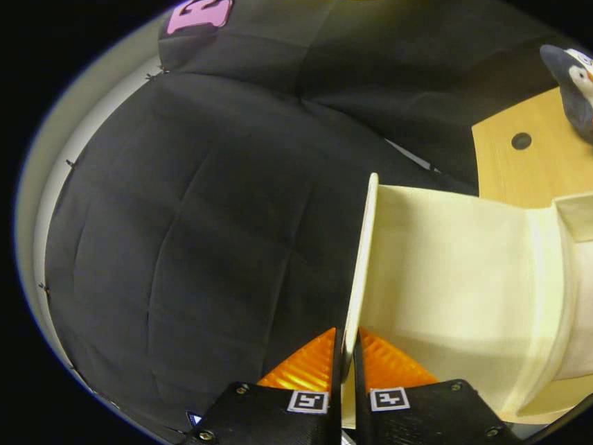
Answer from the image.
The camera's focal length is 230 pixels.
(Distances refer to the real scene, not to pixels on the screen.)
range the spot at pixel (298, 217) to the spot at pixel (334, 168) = 209 millimetres
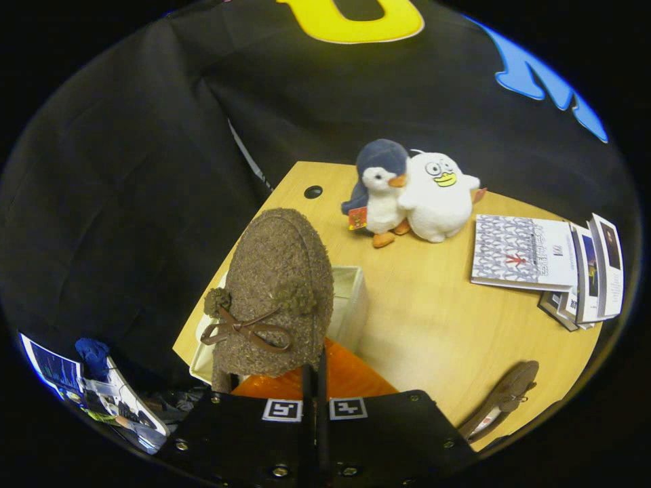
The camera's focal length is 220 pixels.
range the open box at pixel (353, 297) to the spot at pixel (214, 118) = 869 millimetres
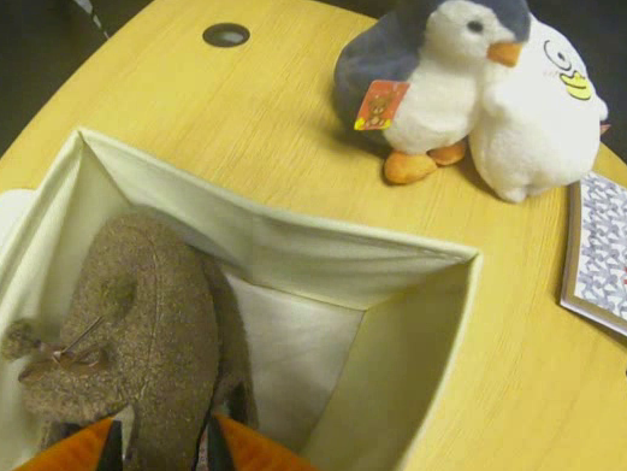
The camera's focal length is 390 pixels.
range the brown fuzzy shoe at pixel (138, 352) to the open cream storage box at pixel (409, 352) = 126 millimetres
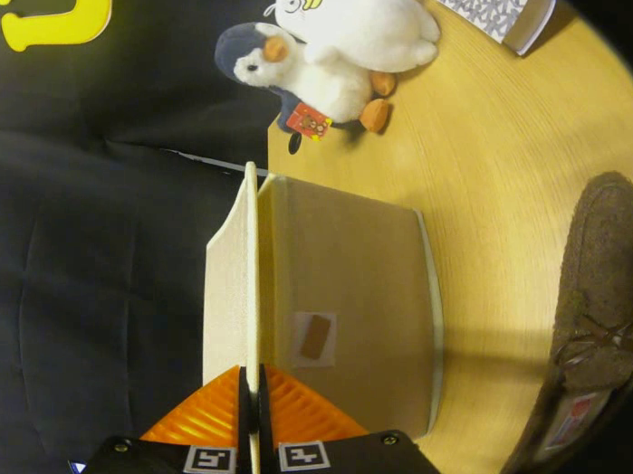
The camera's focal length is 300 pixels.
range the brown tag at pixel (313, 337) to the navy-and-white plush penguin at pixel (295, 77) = 311 millimetres
